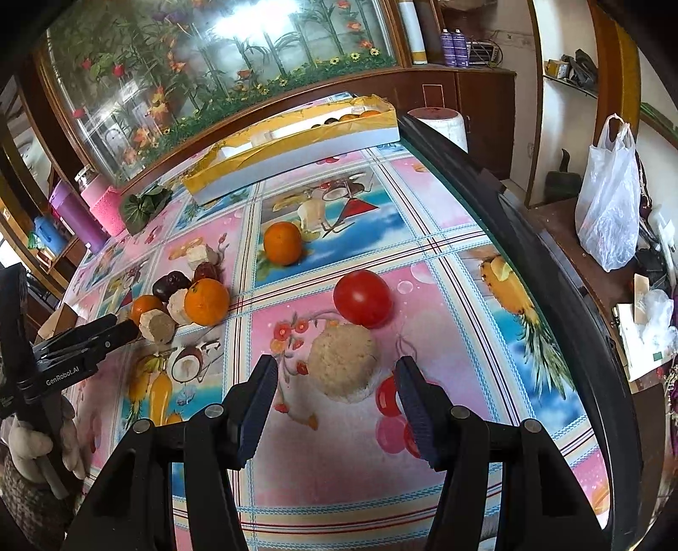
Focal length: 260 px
> Depth to the surface at <264, 83>, please. Spell it out.
ninety-three centimetres
> depth of the surface at <383, 294>
Spell it out.
thirteen centimetres
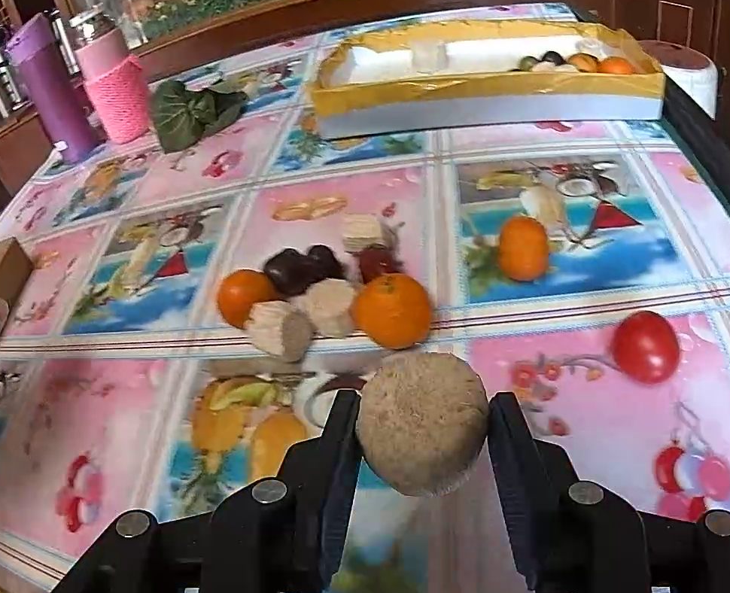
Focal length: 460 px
> Depth to the surface at <276, 227>, please. Spell it out.
thirty-one centimetres
> depth of the surface at <628, 297>
Spell it out.
twenty centimetres
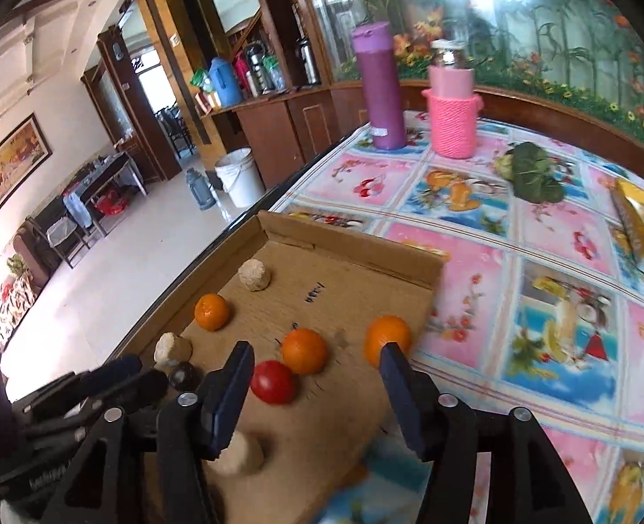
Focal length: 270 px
> Depth to the surface at <231, 337>, please. Spell it out.
twenty-two centimetres
> depth of the surface at <502, 417>
Spell it out.
six centimetres
